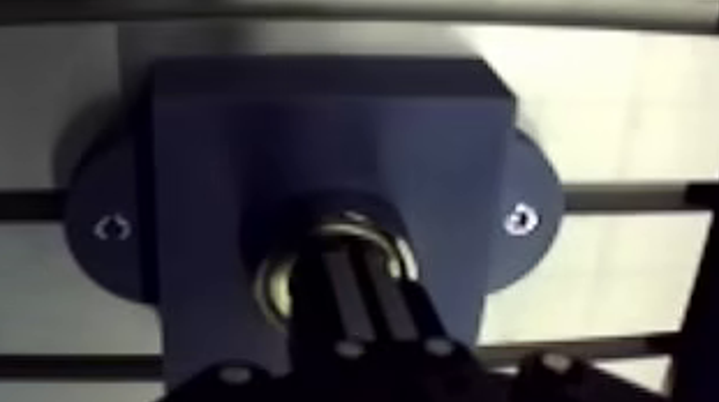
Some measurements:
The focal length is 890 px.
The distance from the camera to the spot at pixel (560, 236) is 230 mm.
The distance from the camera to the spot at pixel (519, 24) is 201 mm.
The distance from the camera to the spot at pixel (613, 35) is 205 mm.
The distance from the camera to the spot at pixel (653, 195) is 237 mm.
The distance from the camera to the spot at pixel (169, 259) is 185 mm.
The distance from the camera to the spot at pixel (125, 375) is 231 mm.
